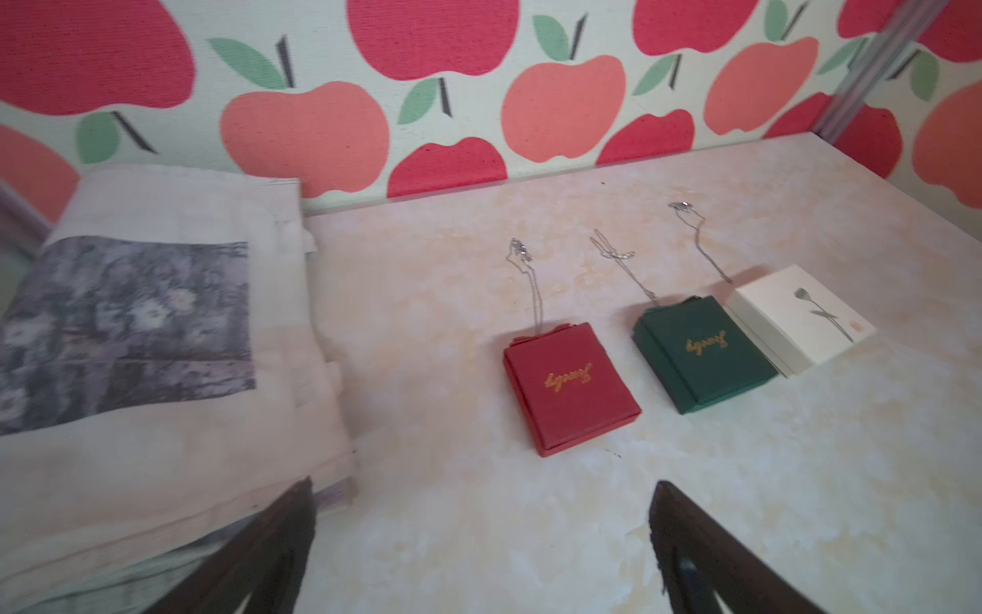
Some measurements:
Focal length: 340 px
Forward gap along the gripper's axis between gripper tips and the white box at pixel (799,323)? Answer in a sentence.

Along the tool axis, the white box at pixel (799,323) sits beyond the tool tip by 21.6 centimeters.

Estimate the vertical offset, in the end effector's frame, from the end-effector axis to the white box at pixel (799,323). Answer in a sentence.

For the arm to point straight at the white box at pixel (799,323), its up/down shift in the gripper frame is 7.7 centimeters down.

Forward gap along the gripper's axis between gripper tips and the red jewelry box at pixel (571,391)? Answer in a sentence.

Along the tool axis, the red jewelry box at pixel (571,391) sits beyond the tool tip by 15.6 centimeters.

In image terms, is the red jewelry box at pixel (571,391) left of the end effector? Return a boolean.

false

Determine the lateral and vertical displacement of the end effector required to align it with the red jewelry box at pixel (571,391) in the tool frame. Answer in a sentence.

The alignment correction needed for the red jewelry box at pixel (571,391) in the gripper's frame is 7.0 centimeters right and 10.1 centimeters down.

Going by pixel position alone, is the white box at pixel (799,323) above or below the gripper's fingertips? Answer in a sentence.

The white box at pixel (799,323) appears above the gripper's fingertips in the picture.

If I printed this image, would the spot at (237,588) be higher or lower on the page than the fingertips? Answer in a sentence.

In the image, the spot at (237,588) appears lower than the fingertips.

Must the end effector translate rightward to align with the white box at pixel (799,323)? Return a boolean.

true

